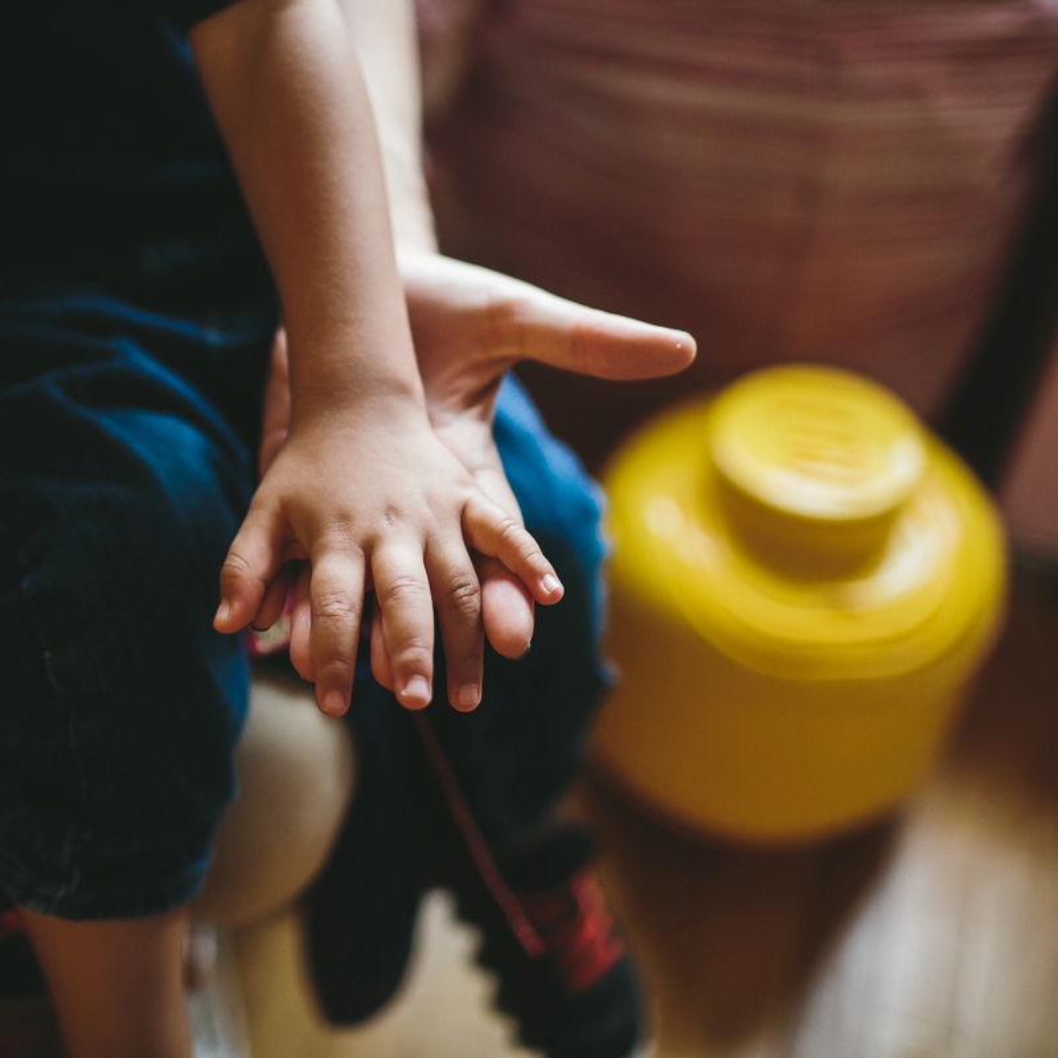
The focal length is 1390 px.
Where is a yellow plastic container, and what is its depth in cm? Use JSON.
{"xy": [790, 603], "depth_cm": 59.0}
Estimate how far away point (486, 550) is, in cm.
36.1
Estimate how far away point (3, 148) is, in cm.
43.1
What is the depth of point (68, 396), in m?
0.408
